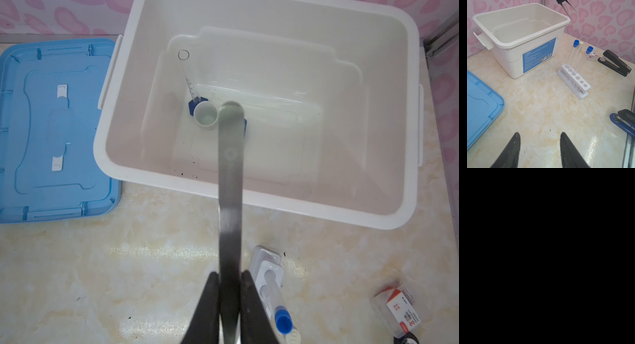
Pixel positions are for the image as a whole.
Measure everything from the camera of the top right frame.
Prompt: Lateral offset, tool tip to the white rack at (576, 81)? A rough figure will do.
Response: 15cm to the right.

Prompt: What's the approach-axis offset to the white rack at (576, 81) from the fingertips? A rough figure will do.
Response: 27cm.

